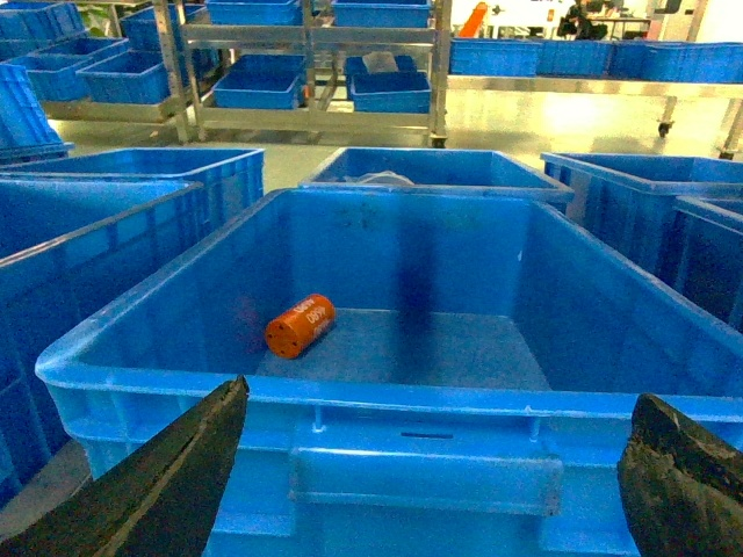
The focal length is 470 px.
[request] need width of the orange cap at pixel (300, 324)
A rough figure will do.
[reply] About 46 mm.
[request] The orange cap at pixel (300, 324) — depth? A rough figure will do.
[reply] About 498 mm.
